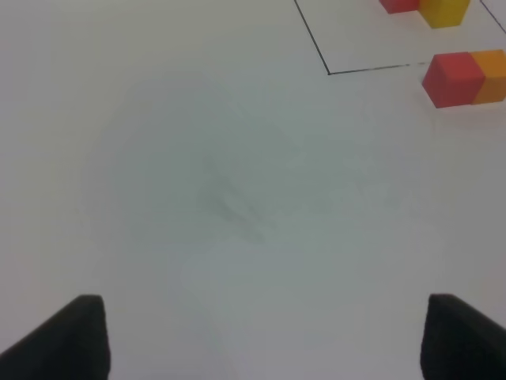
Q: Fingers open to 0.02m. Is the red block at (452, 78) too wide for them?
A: Yes.
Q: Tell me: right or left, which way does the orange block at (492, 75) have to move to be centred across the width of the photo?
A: Left.
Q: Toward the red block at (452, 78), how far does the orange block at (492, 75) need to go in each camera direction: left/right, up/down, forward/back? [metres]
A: Left: 0.032m / down: 0.001m / forward: 0.005m.
